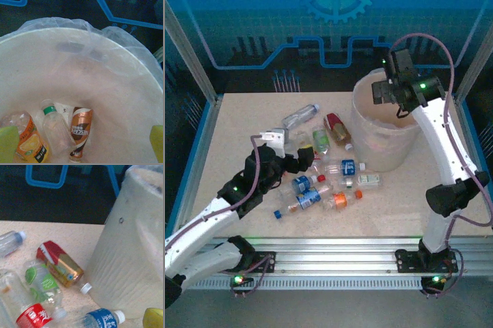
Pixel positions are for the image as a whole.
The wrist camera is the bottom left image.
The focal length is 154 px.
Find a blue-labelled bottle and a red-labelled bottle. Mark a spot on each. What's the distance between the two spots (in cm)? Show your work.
Blue-labelled bottle: at (101, 324), depth: about 31.5 cm
Red-labelled bottle: at (32, 318), depth: about 28.8 cm
Gap across the image: about 13.8 cm
Depth gap = 31.5 - 28.8 = 2.7 cm
Distance = sqrt(gap across the image^2 + depth gap^2) = sqrt(13.8^2 + 2.7^2) = 14.1 cm
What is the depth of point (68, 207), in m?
0.61
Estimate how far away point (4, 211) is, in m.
0.54
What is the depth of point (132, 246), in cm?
27.5
